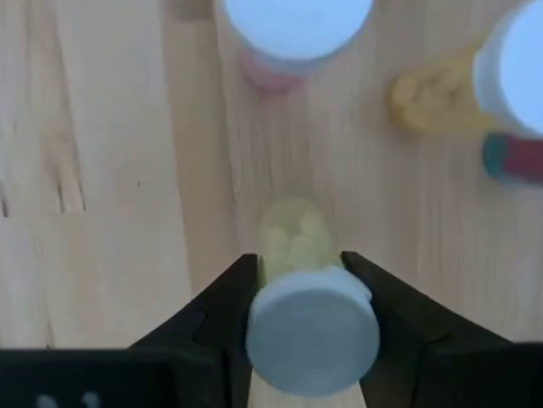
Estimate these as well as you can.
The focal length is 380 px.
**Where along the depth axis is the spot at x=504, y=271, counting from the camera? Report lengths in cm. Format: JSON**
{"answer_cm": 14.1}

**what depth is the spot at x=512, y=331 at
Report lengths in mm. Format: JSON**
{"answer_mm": 145}

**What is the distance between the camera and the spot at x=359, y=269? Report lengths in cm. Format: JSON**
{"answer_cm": 9.3}

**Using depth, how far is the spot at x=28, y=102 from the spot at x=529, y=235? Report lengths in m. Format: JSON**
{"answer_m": 0.209}

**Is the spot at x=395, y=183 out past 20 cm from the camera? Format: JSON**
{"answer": false}

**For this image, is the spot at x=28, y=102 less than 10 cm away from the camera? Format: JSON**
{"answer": false}

